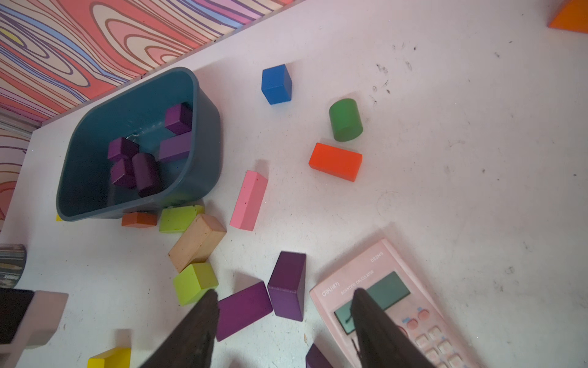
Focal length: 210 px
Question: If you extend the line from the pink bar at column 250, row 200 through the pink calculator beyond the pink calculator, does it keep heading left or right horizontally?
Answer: right

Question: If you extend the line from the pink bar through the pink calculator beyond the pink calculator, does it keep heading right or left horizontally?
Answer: right

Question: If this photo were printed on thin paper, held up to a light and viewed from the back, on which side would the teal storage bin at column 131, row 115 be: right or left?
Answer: right

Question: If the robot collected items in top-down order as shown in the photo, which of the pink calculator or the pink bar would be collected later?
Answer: the pink calculator

